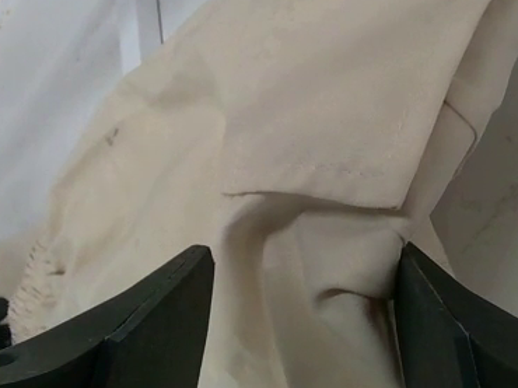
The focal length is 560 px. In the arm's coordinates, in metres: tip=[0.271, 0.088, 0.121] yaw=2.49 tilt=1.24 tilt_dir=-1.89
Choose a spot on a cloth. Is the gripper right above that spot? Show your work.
Cloth: pixel (294, 135)
Where the gripper would land: (301, 256)
Gap right in the image ≈ 0.000 m
Gap up in the image ≈ 0.034 m
Image right, in the arm's axes = (cos(yaw), sin(yaw)) = (cos(2.49), sin(2.49)) = (-0.795, 0.606)
Image up, in the arm's axes = (-sin(yaw), cos(yaw)) = (-0.606, -0.795)
Move = gap right · image right + gap up · image up = 0.000 · (-0.795, 0.606) + 0.034 · (-0.606, -0.795) = (-0.021, -0.027) m
Goal = tip + move = (0.271, 0.088) + (-0.021, -0.027) = (0.250, 0.061) m
Length of the move = √((-0.021)² + (-0.027)²) = 0.034 m
Lined up (within 0.02 m)? 0.034 ≥ 0.02, so no
